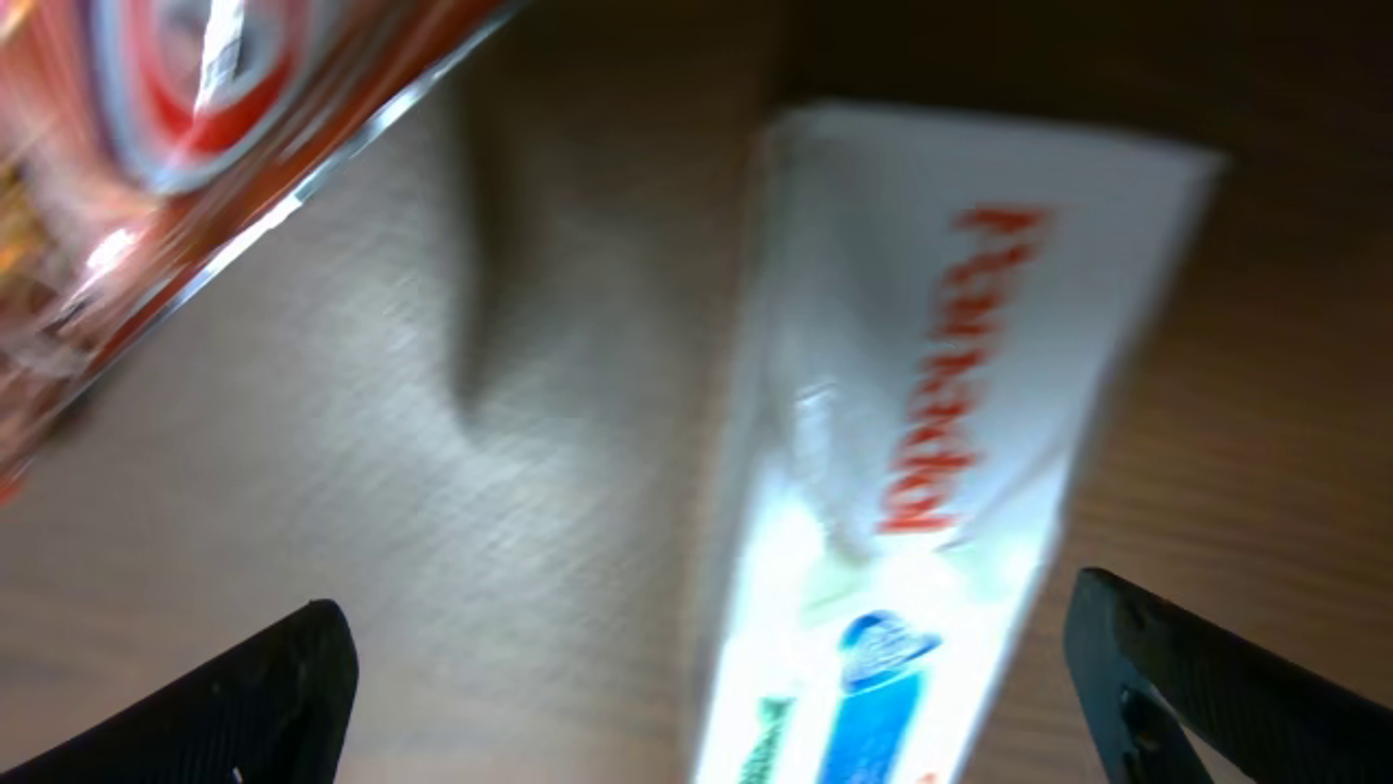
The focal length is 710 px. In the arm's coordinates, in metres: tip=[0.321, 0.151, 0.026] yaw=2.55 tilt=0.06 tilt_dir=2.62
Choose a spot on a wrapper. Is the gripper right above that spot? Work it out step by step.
Wrapper: at (186, 105)
Where the gripper would land: (677, 495)
Offset right in the image ≈ -0.052 m
Offset up in the image ≈ 0.067 m
Image right, in the arm's axes = (cos(yaw), sin(yaw)) = (cos(2.55), sin(2.55)) = (-0.830, 0.558)
Image up, in the arm's axes = (-sin(yaw), cos(yaw)) = (-0.558, -0.830)
Move = offset right × image right + offset up × image up = -0.052 × (-0.830, 0.558) + 0.067 × (-0.558, -0.830) = (0.006, -0.085) m
Target = tip + move = (0.321, 0.151) + (0.006, -0.085) = (0.327, 0.066) m
Length of the move = √(0.006² + (-0.085)²) = 0.085 m
Lined up (within 0.02 m)? 0.085 ≥ 0.02, so no
